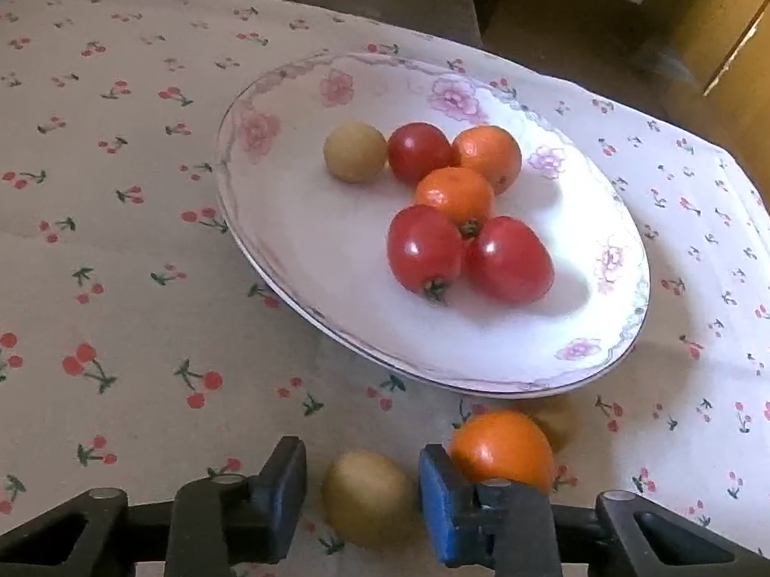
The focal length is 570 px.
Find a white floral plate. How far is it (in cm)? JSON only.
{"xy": [312, 233], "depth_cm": 21.6}
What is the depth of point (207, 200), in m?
0.218
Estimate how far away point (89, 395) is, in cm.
16.1
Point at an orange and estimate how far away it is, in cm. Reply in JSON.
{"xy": [492, 445], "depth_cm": 16.3}
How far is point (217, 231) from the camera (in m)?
0.210
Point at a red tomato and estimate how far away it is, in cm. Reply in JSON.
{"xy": [510, 268], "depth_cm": 20.7}
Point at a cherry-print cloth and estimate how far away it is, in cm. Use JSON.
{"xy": [13, 305], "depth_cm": 16.7}
